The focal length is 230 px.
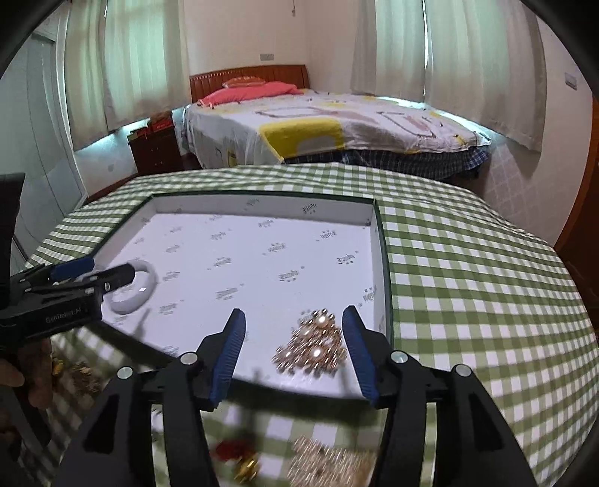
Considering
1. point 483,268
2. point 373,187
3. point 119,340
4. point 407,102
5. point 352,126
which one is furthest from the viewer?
point 407,102

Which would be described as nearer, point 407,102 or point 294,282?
point 294,282

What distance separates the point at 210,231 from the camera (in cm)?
27.2

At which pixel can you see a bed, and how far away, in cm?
[330, 127], 49.8 cm

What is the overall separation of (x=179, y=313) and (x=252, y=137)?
1.414 feet

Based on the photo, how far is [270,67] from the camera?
1.94 m

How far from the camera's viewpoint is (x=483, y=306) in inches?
6.59

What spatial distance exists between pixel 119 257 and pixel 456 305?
39.8 cm

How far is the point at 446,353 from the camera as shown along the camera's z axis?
0.467ft

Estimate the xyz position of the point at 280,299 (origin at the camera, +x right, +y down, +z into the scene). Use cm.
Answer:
(-1.0, 3.5, 19.4)

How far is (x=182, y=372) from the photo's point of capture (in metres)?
0.07

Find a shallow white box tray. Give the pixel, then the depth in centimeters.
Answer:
(262, 208), 28.3 centimeters

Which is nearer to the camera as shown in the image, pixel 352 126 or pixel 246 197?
pixel 246 197

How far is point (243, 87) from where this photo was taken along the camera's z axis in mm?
1649

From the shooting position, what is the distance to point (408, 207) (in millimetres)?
285

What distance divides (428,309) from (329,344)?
0.324 ft

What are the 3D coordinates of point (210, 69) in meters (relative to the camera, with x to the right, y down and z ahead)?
(-0.857, -1.962, 1.680)

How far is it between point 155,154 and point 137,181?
156.4cm

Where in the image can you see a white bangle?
(132, 290)

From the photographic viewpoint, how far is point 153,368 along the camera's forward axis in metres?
0.14
